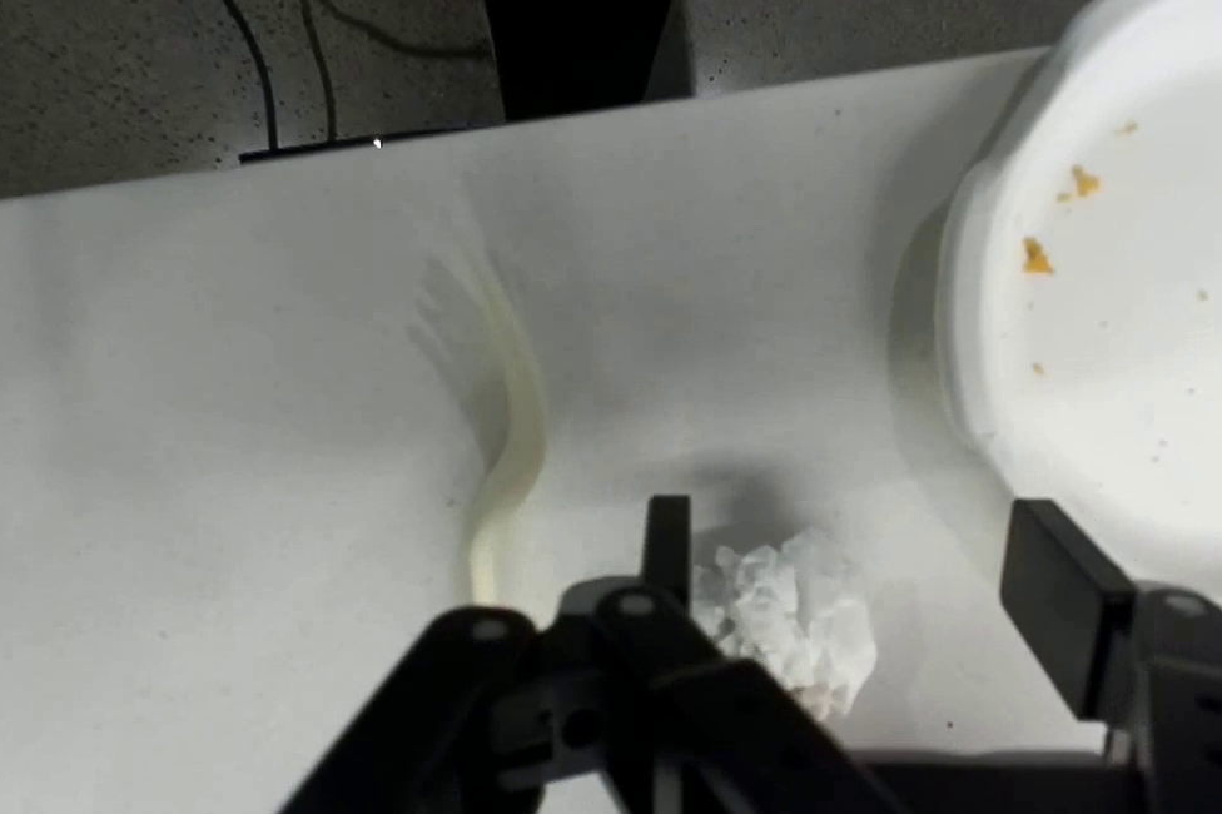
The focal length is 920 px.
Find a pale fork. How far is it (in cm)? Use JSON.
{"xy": [522, 431], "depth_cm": 18.3}
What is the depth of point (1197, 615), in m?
0.120
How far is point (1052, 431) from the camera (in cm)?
19.9
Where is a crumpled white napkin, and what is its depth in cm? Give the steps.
Location: (806, 621)
Endpoints: (715, 551), (874, 665)
Apparent size = sqrt((874 - 715)**2 + (665 - 551)**2) = 196 px
Real size ~ 3.8 cm
Depth = focal length * real size / apparent size = 920 * 3.8 / 196 = 17.8 cm
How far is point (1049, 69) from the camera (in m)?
0.186
